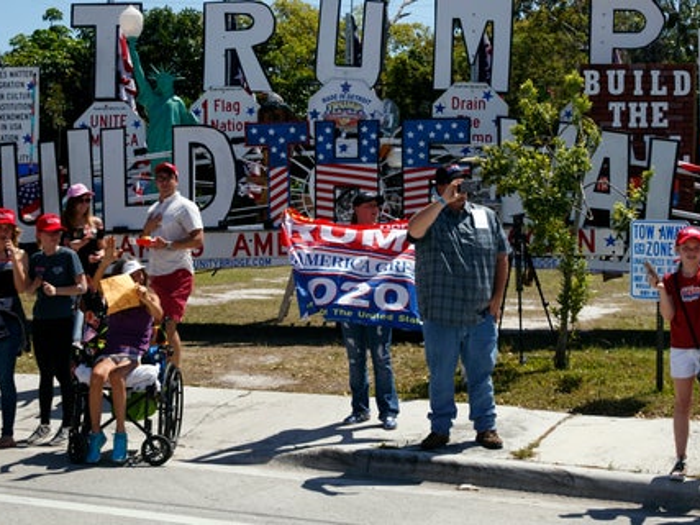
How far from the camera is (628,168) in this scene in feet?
47.8

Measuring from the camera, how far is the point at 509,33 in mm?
15765

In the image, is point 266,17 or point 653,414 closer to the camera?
point 653,414

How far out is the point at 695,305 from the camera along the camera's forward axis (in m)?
7.35

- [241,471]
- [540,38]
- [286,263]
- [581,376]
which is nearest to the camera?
[241,471]

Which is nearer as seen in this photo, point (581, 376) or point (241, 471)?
point (241, 471)

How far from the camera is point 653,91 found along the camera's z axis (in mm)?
15419

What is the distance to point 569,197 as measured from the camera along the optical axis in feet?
36.1

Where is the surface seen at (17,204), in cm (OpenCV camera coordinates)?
(-447, -78, 1630)

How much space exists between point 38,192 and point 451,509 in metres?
10.7

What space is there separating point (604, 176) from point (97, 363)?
335 inches

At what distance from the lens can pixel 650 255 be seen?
957 centimetres

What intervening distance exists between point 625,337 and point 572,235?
3.60m

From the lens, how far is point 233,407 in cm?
1010

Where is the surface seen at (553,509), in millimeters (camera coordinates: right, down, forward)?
(1206, 1463, 7203)

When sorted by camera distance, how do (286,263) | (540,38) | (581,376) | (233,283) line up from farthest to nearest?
1. (540,38)
2. (233,283)
3. (286,263)
4. (581,376)

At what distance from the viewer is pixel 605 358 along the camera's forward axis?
12.0m

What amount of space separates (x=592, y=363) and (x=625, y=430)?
2.97 meters

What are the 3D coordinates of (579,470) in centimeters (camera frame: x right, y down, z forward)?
(144, 130, 762)

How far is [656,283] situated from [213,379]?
17.2 ft

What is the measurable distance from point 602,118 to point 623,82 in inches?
21.1

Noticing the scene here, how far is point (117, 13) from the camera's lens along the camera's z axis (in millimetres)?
17114

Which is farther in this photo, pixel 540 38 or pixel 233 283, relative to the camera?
pixel 540 38
